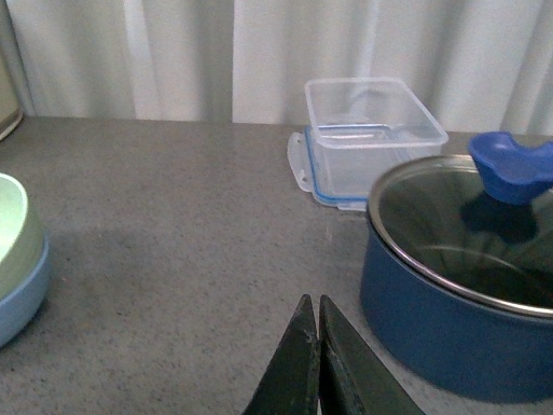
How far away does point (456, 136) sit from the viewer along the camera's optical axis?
0.617 metres

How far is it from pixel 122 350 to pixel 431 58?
53.3 centimetres

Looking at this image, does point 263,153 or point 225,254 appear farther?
point 263,153

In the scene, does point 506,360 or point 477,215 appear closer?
point 506,360

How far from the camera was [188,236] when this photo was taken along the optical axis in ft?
1.329

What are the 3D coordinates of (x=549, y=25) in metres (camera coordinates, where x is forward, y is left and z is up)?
(0.562, -0.355, 0.238)

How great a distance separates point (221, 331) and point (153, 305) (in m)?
0.060

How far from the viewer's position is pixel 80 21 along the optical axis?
22.92 inches

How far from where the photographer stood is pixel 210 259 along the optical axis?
377 mm

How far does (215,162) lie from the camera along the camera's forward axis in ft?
1.763

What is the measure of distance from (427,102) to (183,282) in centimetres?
46.0

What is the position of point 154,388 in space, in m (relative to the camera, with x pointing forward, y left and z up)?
(0.268, 0.077, -0.114)

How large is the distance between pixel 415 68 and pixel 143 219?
41.2 cm

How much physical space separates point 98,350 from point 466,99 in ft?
1.819

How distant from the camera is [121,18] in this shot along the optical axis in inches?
22.42

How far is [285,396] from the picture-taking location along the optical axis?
0.068 m

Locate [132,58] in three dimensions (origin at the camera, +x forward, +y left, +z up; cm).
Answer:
(59.7, 20.3, 20.9)

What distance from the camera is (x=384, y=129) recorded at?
0.610 m

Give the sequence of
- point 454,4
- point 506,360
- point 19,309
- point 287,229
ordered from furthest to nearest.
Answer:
point 454,4
point 287,229
point 19,309
point 506,360

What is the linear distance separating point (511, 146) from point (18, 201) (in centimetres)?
32.9

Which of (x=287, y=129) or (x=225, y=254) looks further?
(x=287, y=129)

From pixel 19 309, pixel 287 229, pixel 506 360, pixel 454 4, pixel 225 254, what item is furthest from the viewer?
pixel 454 4

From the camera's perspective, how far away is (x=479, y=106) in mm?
605
